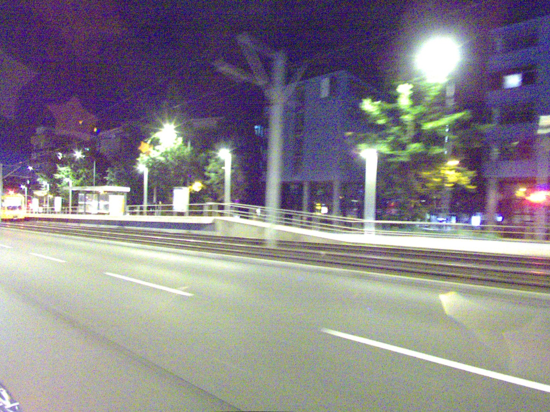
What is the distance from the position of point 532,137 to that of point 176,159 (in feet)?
122

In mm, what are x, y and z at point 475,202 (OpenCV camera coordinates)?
(22951, -377, 40678)

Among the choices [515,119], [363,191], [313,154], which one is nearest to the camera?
[515,119]

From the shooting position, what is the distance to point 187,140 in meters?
45.4

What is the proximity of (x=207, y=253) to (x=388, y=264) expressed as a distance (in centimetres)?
589

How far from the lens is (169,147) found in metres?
41.9

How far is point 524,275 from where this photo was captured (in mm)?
7646

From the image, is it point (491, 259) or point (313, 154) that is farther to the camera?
point (313, 154)

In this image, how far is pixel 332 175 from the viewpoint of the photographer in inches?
1814

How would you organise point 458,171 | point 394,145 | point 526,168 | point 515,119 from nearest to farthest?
1. point 458,171
2. point 394,145
3. point 526,168
4. point 515,119

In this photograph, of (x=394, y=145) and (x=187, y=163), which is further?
(x=187, y=163)

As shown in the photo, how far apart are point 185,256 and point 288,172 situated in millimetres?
41224

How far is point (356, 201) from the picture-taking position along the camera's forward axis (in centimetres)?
5101

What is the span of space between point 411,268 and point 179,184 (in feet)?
137

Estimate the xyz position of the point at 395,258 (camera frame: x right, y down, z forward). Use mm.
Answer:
(3763, 1582, 10973)

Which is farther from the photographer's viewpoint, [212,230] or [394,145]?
[394,145]

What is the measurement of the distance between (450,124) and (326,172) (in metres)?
24.1

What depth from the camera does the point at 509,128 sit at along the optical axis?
3360 cm

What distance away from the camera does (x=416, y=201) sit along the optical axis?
26370 mm

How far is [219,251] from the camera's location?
1149 cm

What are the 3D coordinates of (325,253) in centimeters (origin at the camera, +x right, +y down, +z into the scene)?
(177, 163, 1224)

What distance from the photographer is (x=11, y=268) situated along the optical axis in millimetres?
8703

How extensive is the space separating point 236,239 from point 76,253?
8119 millimetres
